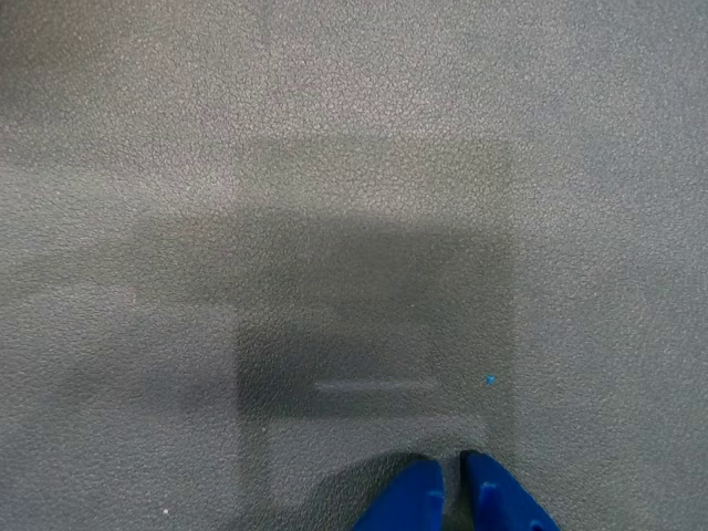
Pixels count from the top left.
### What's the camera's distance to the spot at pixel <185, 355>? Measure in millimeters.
87mm.

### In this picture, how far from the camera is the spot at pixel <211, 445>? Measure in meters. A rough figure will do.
0.09m.

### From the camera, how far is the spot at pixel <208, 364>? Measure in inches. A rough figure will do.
3in.

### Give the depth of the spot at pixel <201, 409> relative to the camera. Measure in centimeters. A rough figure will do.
9cm.

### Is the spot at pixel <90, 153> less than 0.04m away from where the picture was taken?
No.

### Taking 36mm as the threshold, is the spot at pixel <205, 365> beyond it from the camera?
Yes.

